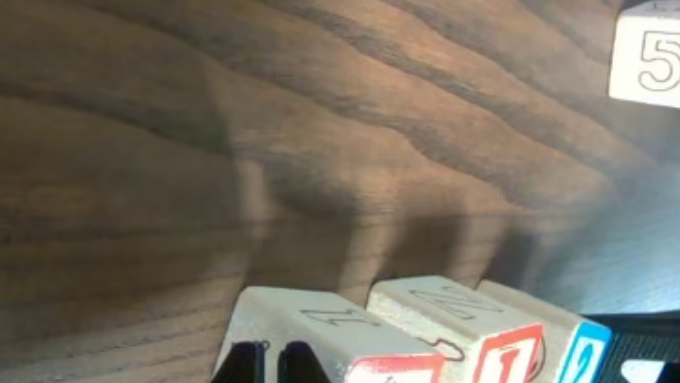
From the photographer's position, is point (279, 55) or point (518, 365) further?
point (518, 365)

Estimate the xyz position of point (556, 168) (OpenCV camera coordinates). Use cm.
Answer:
(7.1, -0.8, 20.5)

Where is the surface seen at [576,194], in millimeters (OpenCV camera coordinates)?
(84, 1, 224)

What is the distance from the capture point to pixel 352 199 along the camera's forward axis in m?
0.133

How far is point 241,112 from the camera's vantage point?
104 mm

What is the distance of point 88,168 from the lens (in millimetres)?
86

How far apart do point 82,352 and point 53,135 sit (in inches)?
1.46

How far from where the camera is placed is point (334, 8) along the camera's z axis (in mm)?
113

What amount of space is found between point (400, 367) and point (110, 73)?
69 mm

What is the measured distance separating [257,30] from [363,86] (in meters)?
0.031

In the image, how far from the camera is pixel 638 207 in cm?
27.9

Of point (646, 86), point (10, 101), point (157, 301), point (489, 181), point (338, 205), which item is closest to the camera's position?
point (10, 101)

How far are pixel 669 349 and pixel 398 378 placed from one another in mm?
132

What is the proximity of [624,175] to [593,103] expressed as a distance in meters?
0.056

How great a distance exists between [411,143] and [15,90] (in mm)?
91

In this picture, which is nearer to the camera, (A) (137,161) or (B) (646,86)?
(A) (137,161)

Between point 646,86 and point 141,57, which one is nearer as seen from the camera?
point 141,57

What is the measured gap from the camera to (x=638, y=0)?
21.6 centimetres

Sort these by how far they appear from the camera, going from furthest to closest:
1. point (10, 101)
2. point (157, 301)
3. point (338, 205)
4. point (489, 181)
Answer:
point (489, 181)
point (338, 205)
point (157, 301)
point (10, 101)

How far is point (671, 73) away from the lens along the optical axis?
20.1 cm

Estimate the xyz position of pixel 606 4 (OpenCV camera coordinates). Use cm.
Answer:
(8.5, -6.0, 19.9)

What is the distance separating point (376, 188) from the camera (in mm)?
138

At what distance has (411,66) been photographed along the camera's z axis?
0.444 feet
